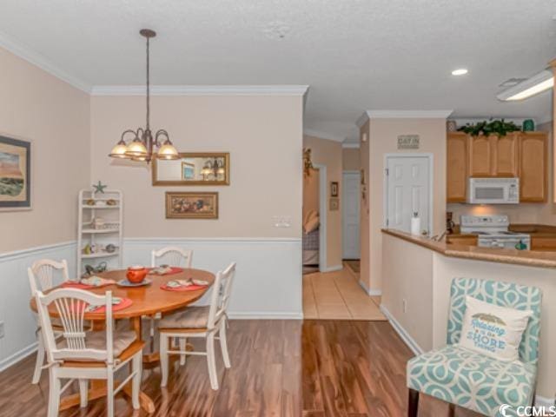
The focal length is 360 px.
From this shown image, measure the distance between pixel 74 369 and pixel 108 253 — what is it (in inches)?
85.1

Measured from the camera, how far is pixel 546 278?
89.3 inches

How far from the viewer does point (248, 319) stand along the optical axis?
4.23 meters

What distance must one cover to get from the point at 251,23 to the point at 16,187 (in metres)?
2.39

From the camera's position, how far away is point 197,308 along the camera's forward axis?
2.98 metres

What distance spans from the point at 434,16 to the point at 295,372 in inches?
113

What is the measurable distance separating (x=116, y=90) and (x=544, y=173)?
19.6ft

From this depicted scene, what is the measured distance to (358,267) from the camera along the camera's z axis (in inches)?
301

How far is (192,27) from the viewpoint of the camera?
110 inches

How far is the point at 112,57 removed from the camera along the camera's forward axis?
3.39 m

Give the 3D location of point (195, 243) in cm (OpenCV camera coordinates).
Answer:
(-97, 41, 429)

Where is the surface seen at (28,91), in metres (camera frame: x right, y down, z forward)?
(-2.25, -1.05, 3.29)

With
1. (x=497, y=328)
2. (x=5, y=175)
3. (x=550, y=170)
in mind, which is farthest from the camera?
(x=550, y=170)

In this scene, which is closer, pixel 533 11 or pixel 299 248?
pixel 533 11

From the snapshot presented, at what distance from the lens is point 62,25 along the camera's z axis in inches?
110

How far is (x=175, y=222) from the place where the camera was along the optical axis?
4.30m

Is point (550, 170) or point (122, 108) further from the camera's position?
point (550, 170)

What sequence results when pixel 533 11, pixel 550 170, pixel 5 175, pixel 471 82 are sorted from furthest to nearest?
pixel 550 170 → pixel 471 82 → pixel 5 175 → pixel 533 11

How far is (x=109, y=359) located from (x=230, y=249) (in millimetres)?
2267

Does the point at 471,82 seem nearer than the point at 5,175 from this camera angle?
No

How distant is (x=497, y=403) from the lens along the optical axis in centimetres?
184

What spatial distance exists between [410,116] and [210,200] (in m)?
3.13

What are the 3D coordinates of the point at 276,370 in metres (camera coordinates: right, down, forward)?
(-0.01, 1.32, 2.96)
